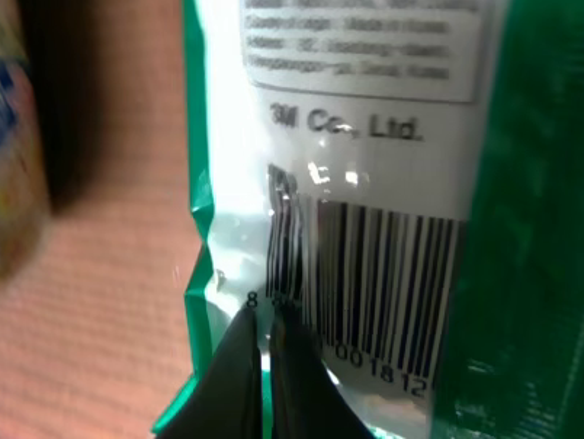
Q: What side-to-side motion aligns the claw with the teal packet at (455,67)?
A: Right 3 cm
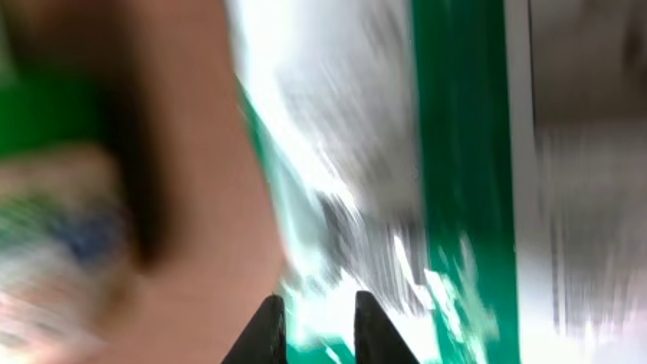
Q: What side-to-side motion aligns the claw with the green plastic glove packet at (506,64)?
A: Right 4 cm
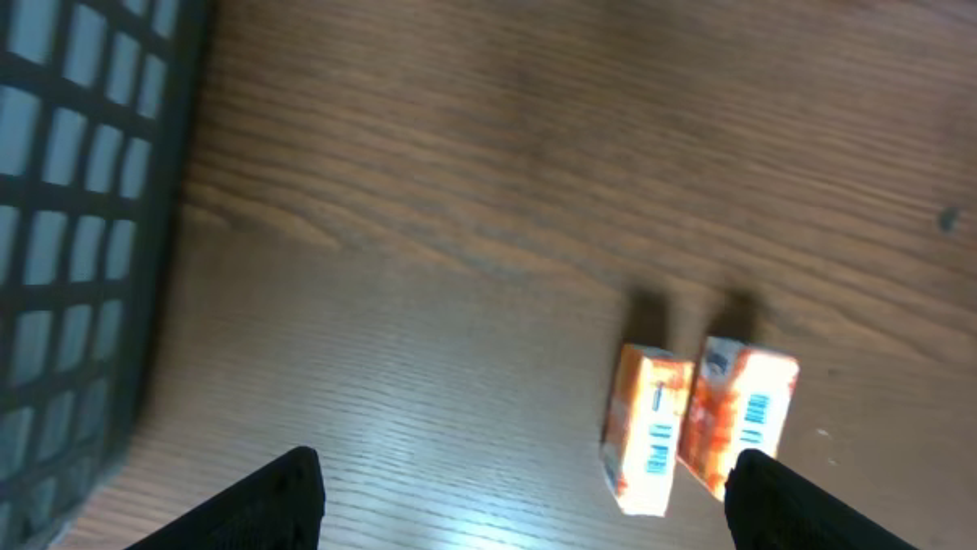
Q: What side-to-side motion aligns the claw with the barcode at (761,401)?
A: Right 11 cm
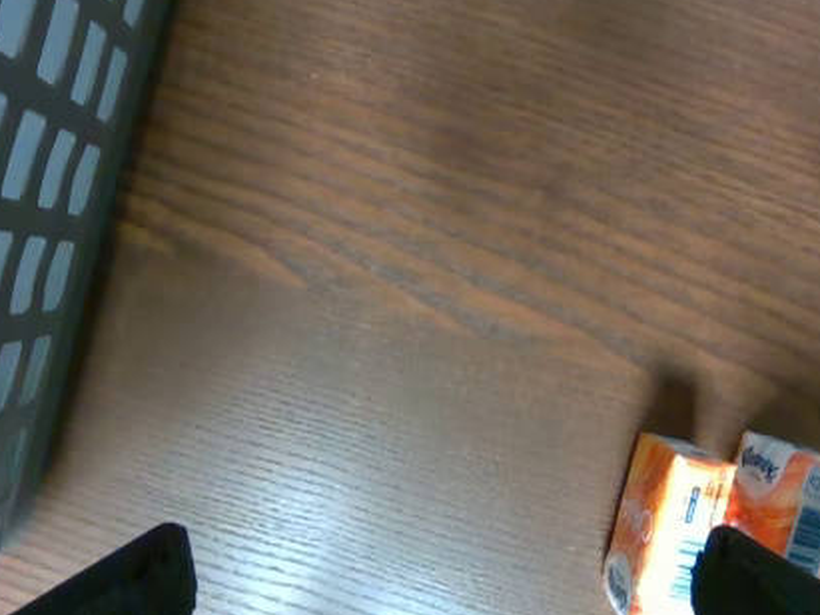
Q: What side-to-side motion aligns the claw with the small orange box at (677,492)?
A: Right 9 cm
